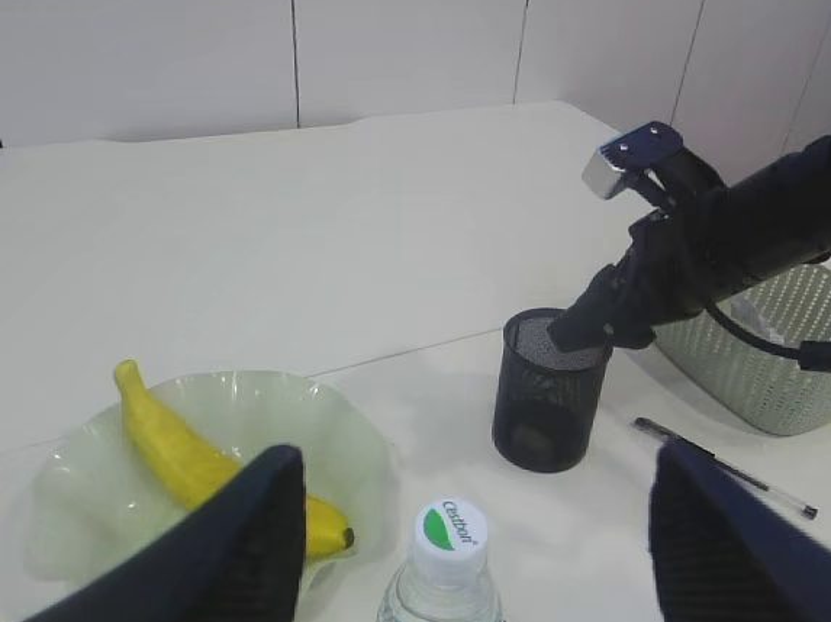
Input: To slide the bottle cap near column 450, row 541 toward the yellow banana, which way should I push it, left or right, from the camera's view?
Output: left
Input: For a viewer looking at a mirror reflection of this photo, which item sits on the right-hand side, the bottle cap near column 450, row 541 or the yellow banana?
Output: the yellow banana
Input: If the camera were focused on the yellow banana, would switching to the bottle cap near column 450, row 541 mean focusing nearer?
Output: yes
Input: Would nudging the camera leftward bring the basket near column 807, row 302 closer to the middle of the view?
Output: no
